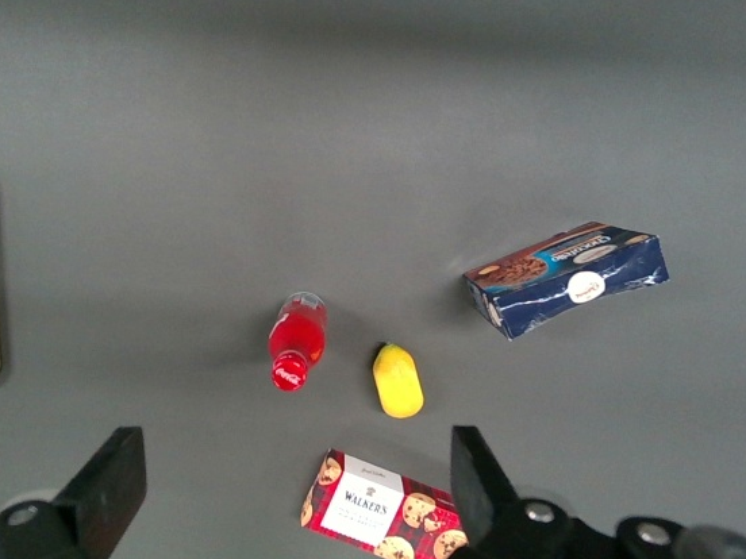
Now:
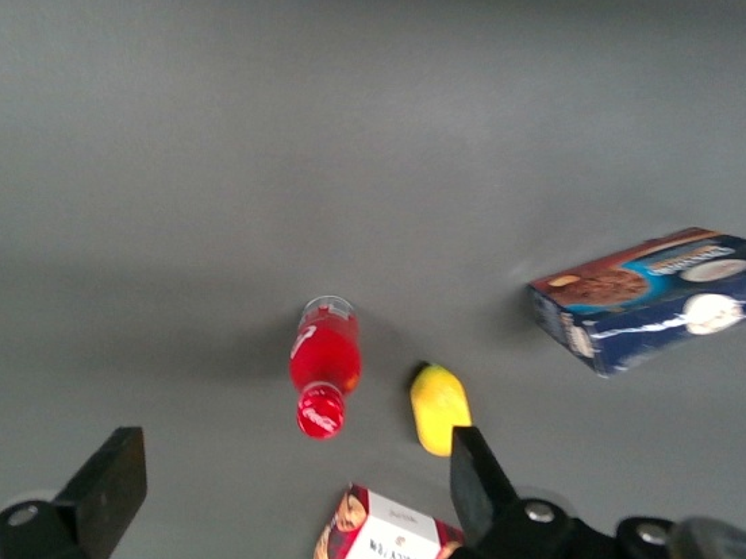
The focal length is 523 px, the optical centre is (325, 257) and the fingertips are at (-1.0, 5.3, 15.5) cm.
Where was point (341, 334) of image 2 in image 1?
[310, 320]
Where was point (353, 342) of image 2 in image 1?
[320, 326]
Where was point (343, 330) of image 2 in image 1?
[312, 316]
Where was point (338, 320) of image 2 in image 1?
[308, 309]
